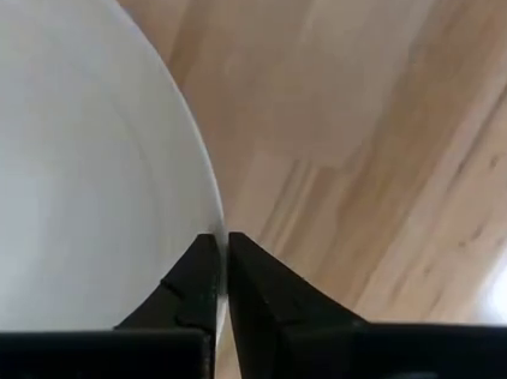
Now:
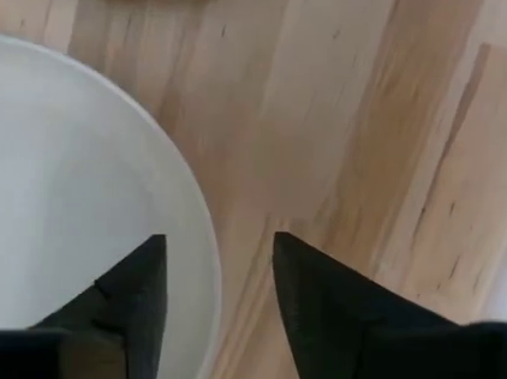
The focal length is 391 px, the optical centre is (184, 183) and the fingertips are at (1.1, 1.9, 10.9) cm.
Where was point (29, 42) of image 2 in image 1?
out of view
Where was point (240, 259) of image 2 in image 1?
[260, 205]
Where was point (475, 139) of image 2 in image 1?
out of view
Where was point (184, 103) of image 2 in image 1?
[210, 22]
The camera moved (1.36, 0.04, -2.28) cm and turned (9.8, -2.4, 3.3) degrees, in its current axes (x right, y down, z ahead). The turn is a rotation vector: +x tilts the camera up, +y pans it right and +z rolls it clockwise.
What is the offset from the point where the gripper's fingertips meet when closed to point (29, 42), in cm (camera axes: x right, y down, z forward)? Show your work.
Same point in image 1: out of view, so can't triangulate
Depth ≈ 16.3 cm
Right of the camera = (x - centre x) * depth / focal length = (29 - 184) * 16.3 / 391 = -6.5 cm
Down from the camera = (y - centre y) * depth / focal length = (42 - 183) * 16.3 / 391 = -5.9 cm
Offset = (right, down, depth) - fingertips = (-6.5, -5.9, 16.3) - (1.1, 1.9, 10.9) = (-7.6, -7.8, 5.4) cm
If I closed now, would that point be between the fingertips? no
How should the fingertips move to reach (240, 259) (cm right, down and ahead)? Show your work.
Same point in image 1: (260, 205)
Lens distortion: small
Without the rotation = (260, 205) rotated by (-9.8, 2.4, -3.3) degrees = (282, 269)
Disparity in x = 282 - 240 = 42 px
Pixels from centre = 282 - 184 = 98 px
Depth = (focal length * move right - pixels from centre * move ahead) / disparity = (391 * 1.36 - 98 * (-2.28)) / 42 = (531.76 - (-223.44)) / 42 = 755.2 / 42 = 18.0 cm
Right of the camera = (x - centre x) * depth / focal length = (240 - 184) * 18.0 / 391 = 2.6 cm
Down from the camera = (y - centre y) * depth / focal length = (259 - 183) * 18.0 / 391 = 3.5 cm
Offset = (right, down, depth) - fingertips = (2.6, 3.5, 18.0) - (1.1, 1.9, 10.9) = (1.5, 1.6, 7.1) cm
If I closed now, would that point be between the fingertips? no
